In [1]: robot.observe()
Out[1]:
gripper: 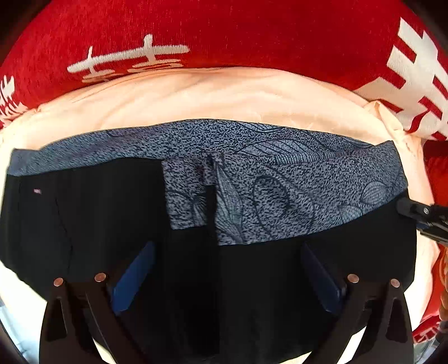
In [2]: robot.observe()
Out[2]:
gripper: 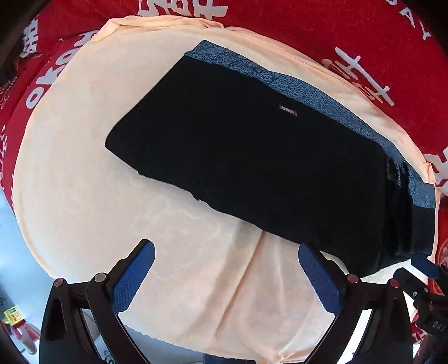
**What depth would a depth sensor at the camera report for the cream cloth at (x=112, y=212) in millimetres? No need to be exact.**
158 millimetres

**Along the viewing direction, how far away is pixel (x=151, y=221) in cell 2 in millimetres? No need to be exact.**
164 millimetres

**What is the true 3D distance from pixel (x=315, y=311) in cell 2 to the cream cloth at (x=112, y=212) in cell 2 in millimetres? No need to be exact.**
271 millimetres

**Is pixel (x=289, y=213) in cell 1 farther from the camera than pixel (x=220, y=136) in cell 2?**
no

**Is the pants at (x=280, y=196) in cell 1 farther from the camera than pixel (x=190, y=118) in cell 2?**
no

